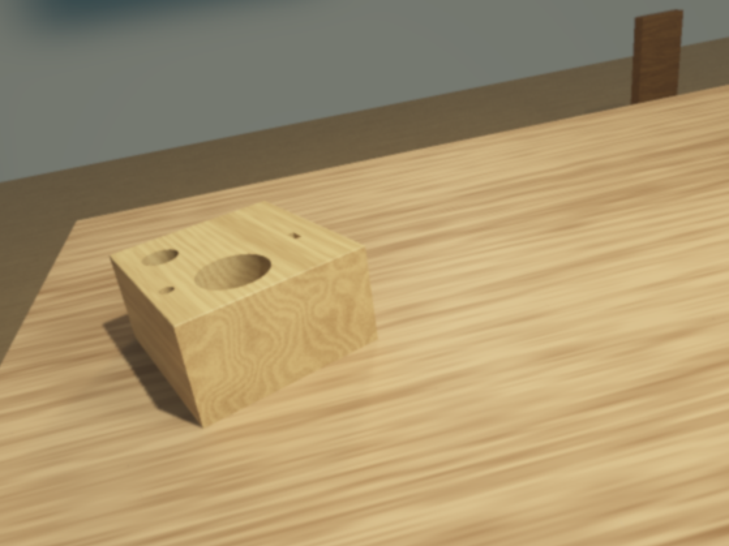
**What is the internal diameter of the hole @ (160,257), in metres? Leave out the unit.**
0.024

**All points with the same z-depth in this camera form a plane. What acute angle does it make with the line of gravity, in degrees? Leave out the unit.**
27

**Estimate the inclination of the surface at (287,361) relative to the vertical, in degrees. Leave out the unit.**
0

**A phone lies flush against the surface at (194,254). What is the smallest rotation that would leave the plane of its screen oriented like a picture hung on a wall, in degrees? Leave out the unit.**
90

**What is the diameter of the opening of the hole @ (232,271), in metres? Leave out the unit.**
0.045

